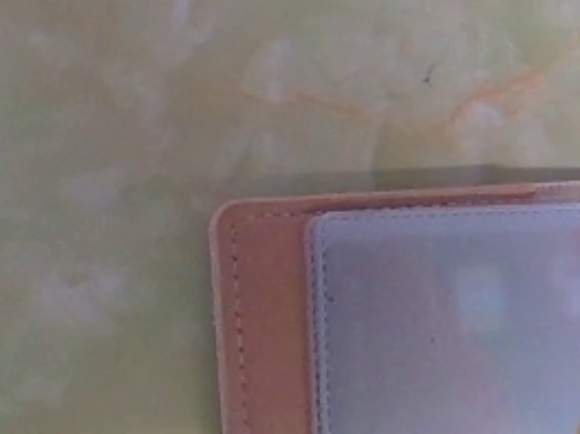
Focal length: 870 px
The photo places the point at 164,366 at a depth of 15.0cm.
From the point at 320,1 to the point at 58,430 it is 8.9cm.
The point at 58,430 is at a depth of 14.5cm.
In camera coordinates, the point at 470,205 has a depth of 16.4cm.
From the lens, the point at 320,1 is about 16.0cm away.
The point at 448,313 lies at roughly 15.6cm from the camera.
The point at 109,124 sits 14.8cm from the camera.
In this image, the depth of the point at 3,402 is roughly 14.3cm.
